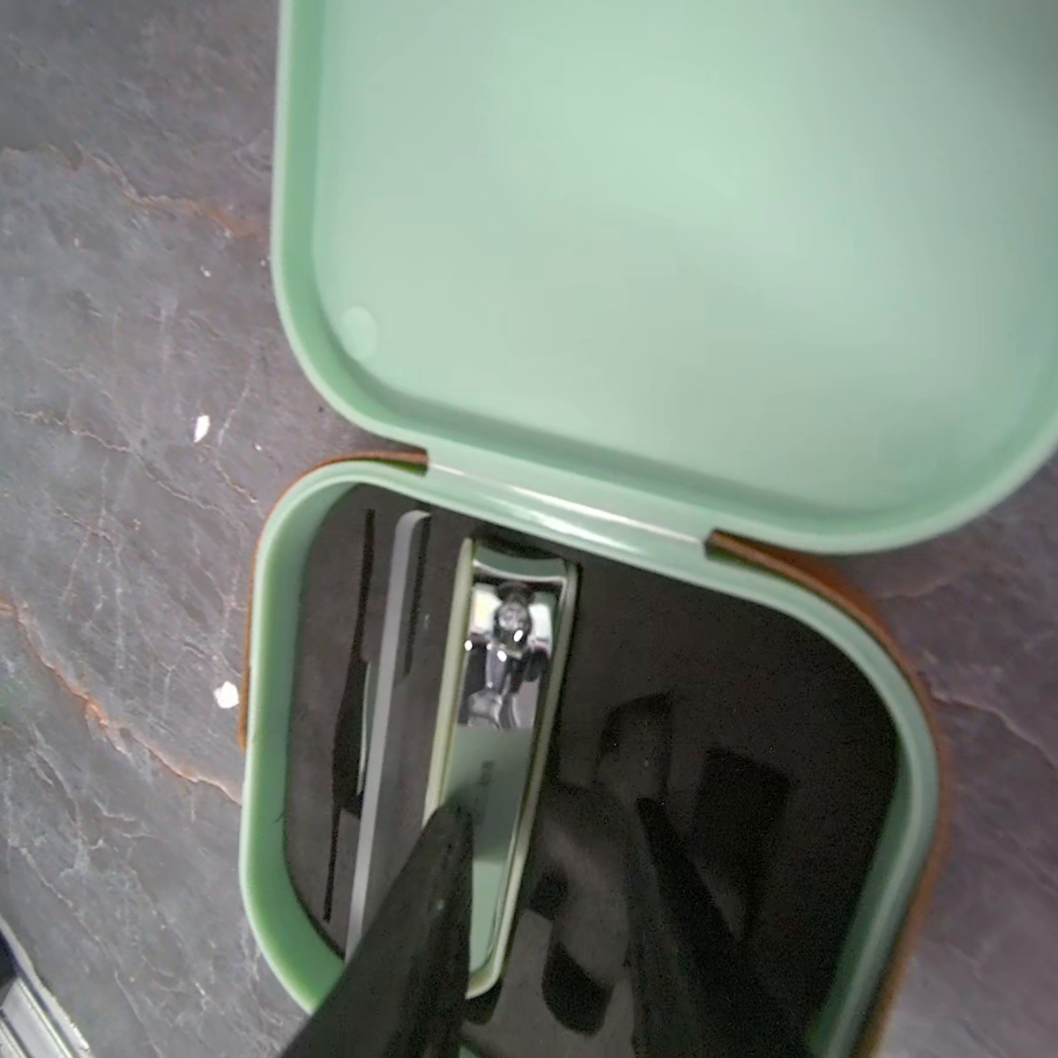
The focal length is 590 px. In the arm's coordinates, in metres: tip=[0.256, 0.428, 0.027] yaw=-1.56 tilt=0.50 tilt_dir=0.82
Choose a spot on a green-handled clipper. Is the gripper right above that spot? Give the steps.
Green-handled clipper: at (504, 698)
Going straight down, the gripper lands at: (558, 844)
Gap right in the image: about -0.008 m
Gap up in the image: about 0.024 m
Image right, in the arm's axes = (cos(yaw), sin(yaw)) = (cos(-1.56), sin(-1.56)) = (0.011, -1.000)
Image up, in the arm's axes = (-sin(yaw), cos(yaw)) = (1.000, 0.011)
Move = gap right * image right + gap up * image up = -0.008 * (0.011, -1.000) + 0.024 * (1.000, 0.011) = (0.024, 0.008) m
New position = tip + move = (0.256, 0.428) + (0.024, 0.008) = (0.280, 0.436) m
Distance to move = sqrt(0.024^2 + 0.008^2) = 0.025 m
Lined up (within 0.02 m)? 0.025 >= 0.02, so no
